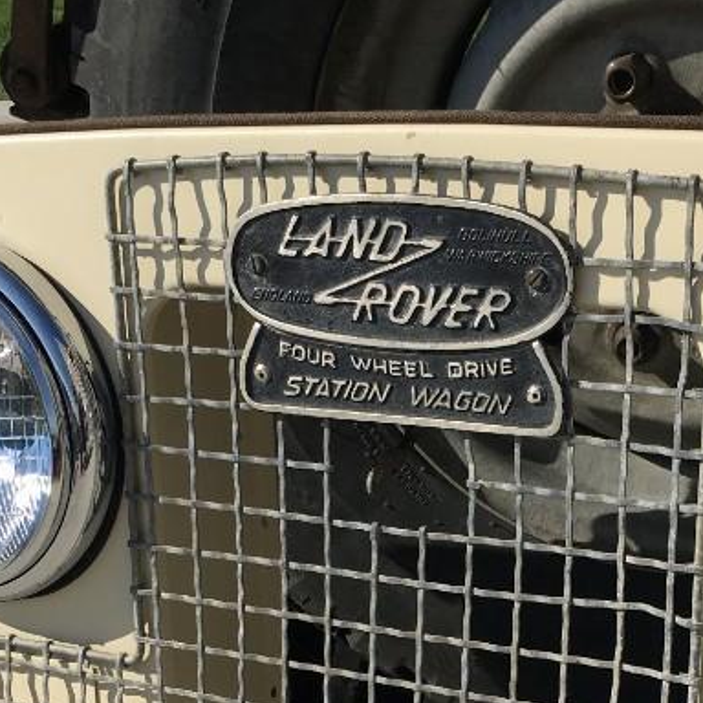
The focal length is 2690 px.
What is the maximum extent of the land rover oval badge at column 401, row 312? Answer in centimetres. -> I'd say 14.2 centimetres.
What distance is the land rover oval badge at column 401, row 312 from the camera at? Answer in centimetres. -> I'd say 117.6 centimetres.
